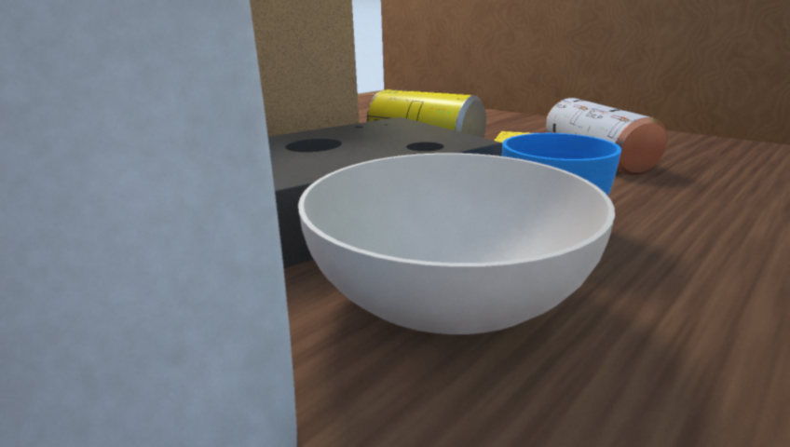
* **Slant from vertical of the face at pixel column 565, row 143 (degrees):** 2
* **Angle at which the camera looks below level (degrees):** 24
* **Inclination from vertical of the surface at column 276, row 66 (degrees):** 0
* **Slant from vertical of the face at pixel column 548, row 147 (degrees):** 3
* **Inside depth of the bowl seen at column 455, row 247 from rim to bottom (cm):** 5.6
